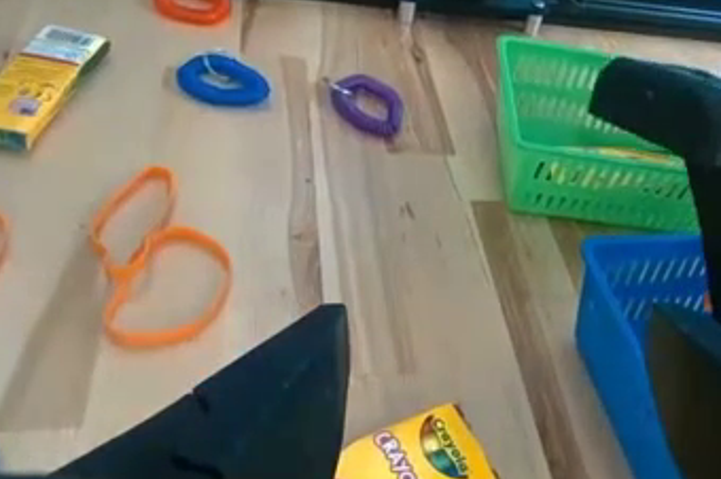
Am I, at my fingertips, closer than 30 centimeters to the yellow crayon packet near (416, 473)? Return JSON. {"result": true}
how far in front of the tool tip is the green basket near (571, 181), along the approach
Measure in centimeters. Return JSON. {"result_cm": 26.9}
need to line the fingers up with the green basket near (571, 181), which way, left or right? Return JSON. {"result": "right"}
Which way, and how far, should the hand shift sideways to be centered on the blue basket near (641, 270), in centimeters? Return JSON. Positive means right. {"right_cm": 8.2}
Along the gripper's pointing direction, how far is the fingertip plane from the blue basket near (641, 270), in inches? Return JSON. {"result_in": 7.9}
